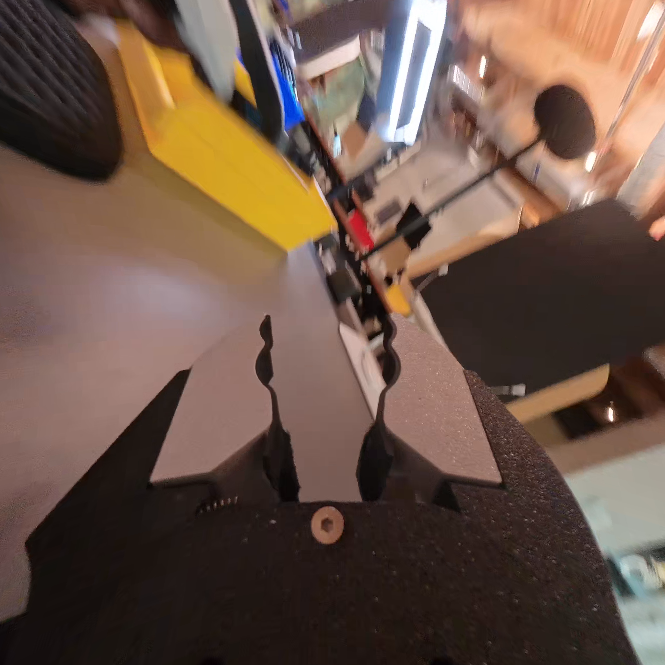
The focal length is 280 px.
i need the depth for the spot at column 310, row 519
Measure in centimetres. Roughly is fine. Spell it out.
five centimetres
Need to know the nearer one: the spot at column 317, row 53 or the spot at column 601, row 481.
the spot at column 317, row 53
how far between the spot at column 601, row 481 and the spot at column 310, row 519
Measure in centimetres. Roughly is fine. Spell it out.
five hundred six centimetres
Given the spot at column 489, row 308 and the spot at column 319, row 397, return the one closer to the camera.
the spot at column 319, row 397
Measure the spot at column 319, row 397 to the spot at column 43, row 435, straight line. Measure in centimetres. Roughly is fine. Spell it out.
twenty-six centimetres
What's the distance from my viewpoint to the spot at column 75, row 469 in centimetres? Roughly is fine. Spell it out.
twelve centimetres
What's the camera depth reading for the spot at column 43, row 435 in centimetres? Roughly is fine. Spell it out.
twelve centimetres
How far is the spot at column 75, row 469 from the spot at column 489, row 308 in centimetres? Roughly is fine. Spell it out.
fifty-seven centimetres
